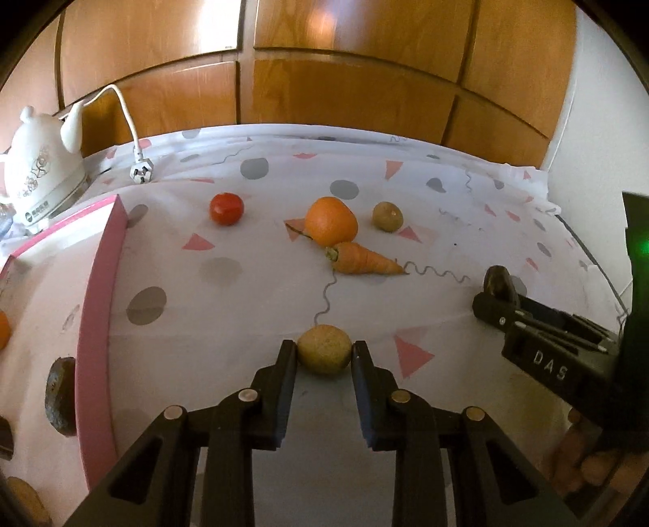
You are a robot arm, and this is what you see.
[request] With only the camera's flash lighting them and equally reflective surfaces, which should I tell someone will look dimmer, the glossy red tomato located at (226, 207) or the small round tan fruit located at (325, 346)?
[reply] the glossy red tomato
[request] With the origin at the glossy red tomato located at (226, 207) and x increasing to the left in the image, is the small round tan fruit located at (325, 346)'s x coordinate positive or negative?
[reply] negative
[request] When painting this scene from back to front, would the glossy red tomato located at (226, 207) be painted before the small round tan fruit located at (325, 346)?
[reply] yes
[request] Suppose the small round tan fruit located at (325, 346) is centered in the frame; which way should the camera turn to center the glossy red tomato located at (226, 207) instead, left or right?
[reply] left
